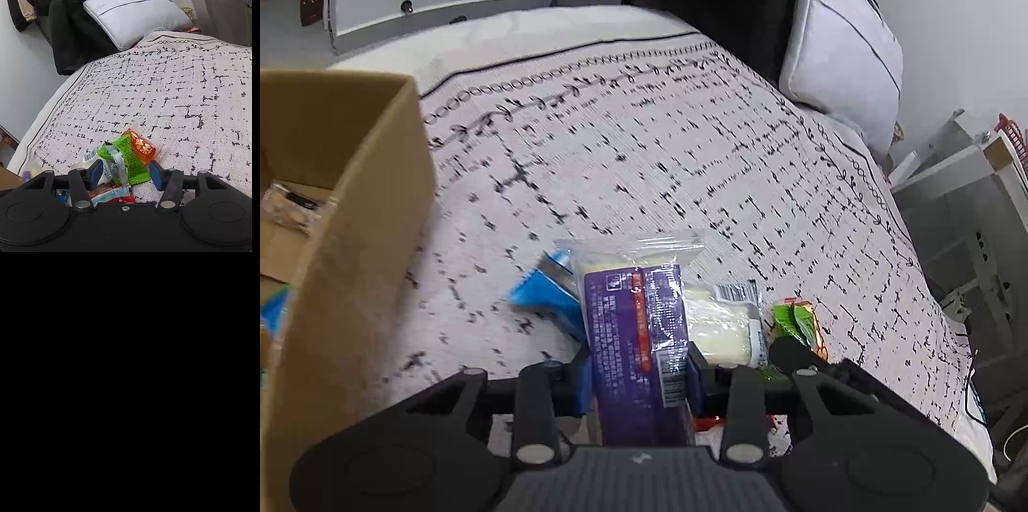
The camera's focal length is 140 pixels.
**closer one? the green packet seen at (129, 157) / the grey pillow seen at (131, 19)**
The green packet.

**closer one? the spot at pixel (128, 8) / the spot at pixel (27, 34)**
The spot at pixel (128, 8).

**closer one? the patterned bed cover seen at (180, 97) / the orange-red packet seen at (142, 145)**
The orange-red packet.

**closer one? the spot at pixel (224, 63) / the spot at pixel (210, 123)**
The spot at pixel (210, 123).

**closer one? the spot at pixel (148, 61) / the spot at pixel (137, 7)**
The spot at pixel (148, 61).

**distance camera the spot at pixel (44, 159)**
Around 0.269 metres.

